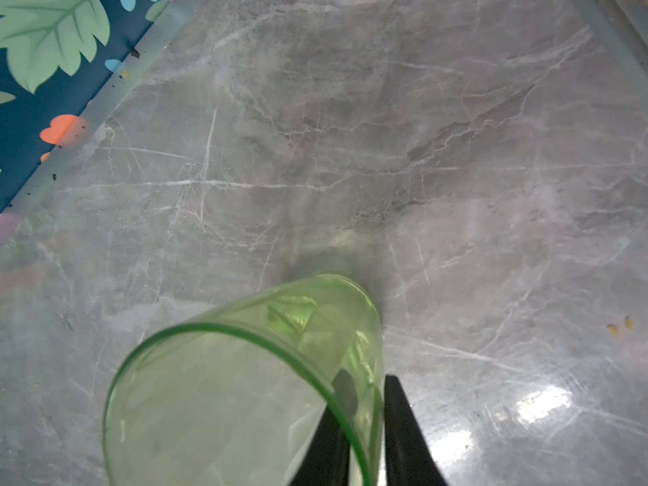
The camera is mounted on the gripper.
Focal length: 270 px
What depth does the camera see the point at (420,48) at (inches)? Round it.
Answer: 5 inches.
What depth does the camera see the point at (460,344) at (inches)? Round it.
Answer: 6 inches.
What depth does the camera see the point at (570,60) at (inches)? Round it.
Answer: 4 inches.
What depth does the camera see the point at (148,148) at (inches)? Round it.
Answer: 8 inches.
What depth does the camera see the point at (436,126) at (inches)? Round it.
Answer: 5 inches.
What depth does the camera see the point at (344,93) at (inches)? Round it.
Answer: 6 inches.
